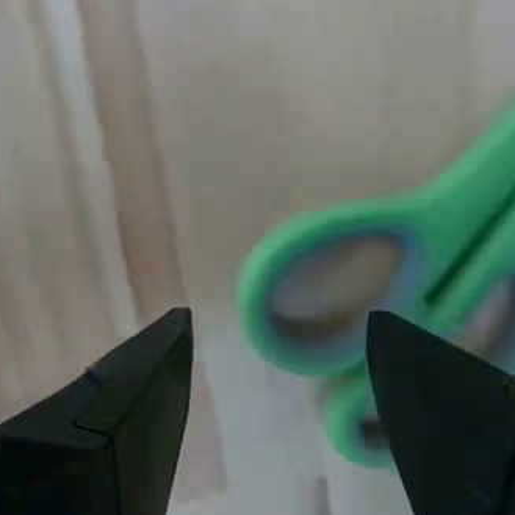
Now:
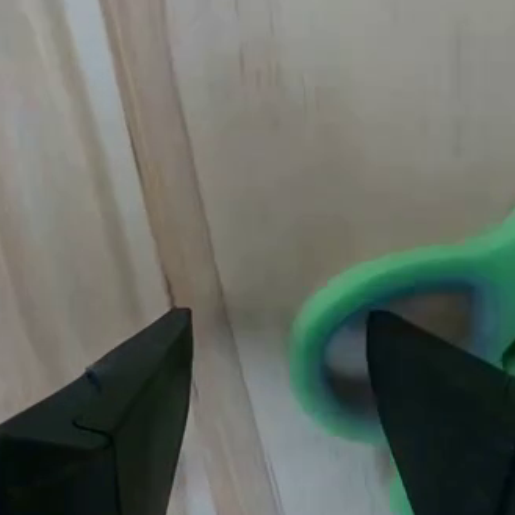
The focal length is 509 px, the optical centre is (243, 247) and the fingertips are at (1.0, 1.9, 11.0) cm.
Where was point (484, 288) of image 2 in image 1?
[412, 237]
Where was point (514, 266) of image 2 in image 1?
[437, 219]
